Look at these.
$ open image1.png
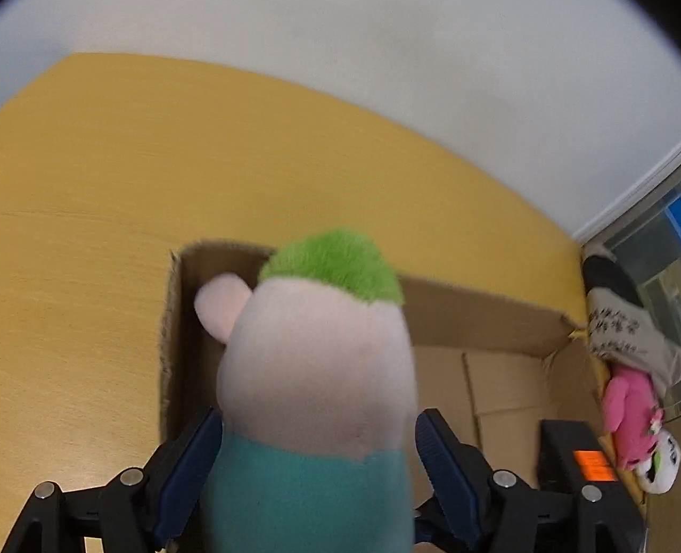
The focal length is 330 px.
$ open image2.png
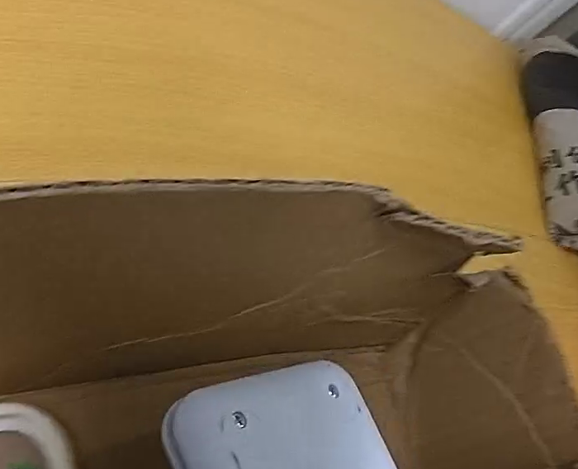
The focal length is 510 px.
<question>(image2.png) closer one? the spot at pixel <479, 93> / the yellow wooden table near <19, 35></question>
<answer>The yellow wooden table near <19, 35></answer>
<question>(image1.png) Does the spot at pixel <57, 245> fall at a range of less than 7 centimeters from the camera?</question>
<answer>No</answer>
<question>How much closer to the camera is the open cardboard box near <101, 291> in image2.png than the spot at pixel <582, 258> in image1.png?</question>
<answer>57.4 centimeters</answer>
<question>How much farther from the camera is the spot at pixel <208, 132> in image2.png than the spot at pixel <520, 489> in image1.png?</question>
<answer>17.2 centimeters</answer>
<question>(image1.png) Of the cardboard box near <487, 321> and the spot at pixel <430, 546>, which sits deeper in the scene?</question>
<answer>The cardboard box near <487, 321></answer>
